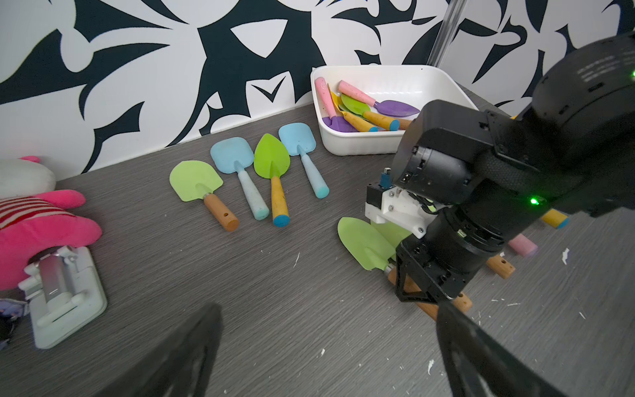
closer object to fingertips the green light at (533, 200) vs the white bracket at (395, 205): green light
